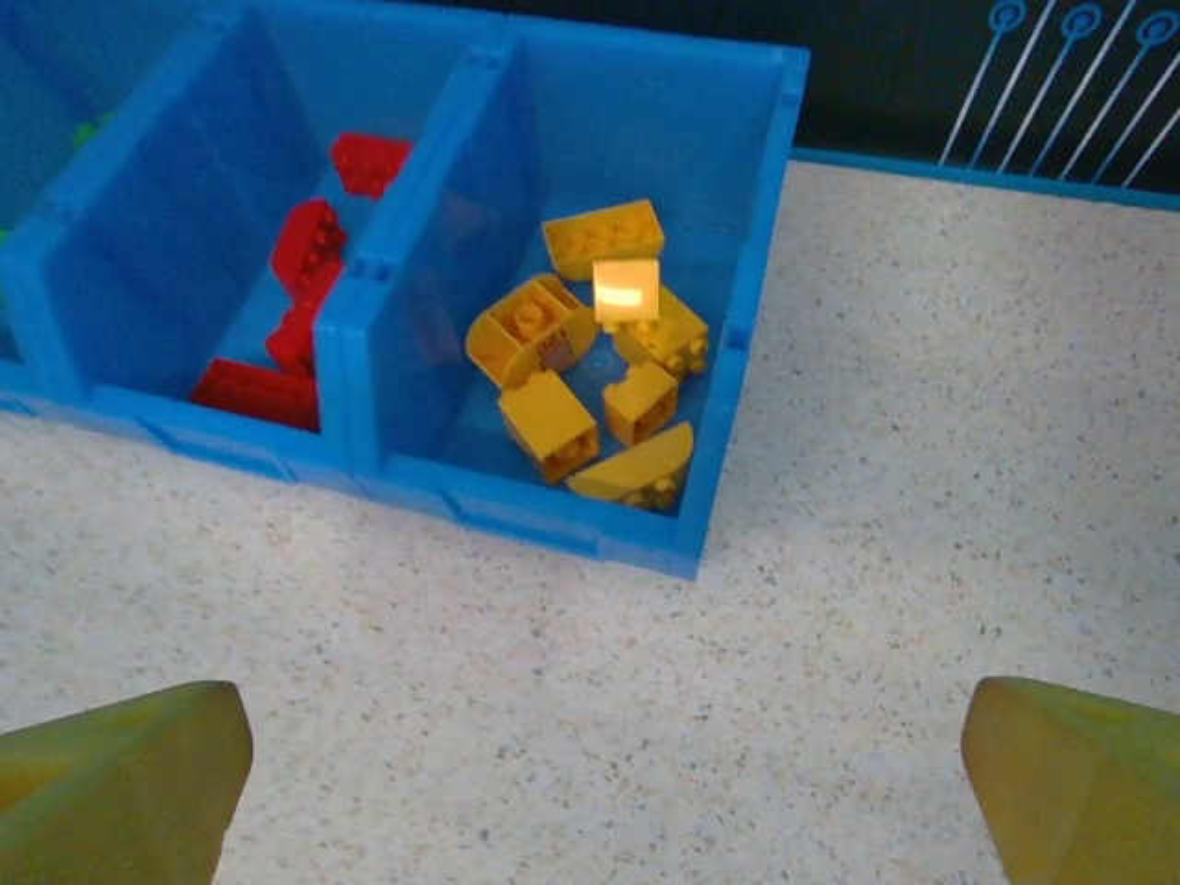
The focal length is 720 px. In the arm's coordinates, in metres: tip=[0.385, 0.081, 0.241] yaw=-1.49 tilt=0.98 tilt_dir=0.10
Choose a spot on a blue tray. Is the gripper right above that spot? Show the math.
Blue tray: at (535, 507)
Spot straight below the gripper: (621, 815)
Offset right in the image ≈ -0.032 m
Offset up in the image ≈ 0.111 m
Image right, in the arm's axes = (cos(yaw), sin(yaw)) = (cos(-1.49), sin(-1.49)) = (0.081, -0.997)
Image up, in the arm's axes = (-sin(yaw), cos(yaw)) = (0.997, 0.081)
Move = offset right · image right + offset up · image up = -0.032 · (0.081, -0.997) + 0.111 · (0.997, 0.081) = (0.108, 0.041) m
Goal = tip + move = (0.385, 0.081) + (0.108, 0.041) = (0.493, 0.122) m
Distance to move = √(0.108² + 0.041²) = 0.116 m
Lined up (within 0.02 m)? 0.116 ≥ 0.02, so no
